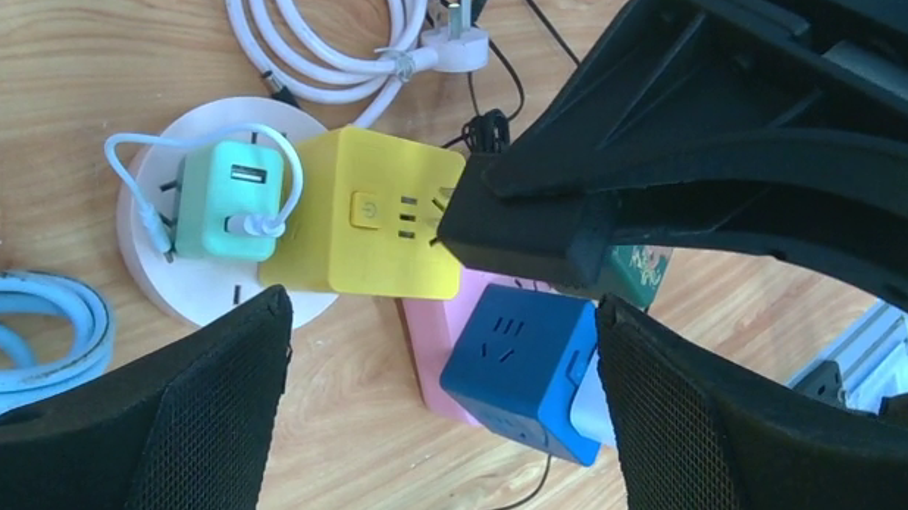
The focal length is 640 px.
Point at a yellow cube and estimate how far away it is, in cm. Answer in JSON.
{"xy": [359, 247], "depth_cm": 22.3}
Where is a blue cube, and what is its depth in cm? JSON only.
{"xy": [528, 343], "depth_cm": 28.4}
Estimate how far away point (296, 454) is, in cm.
29.8
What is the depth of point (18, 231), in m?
0.238
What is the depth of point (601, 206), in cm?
19.2
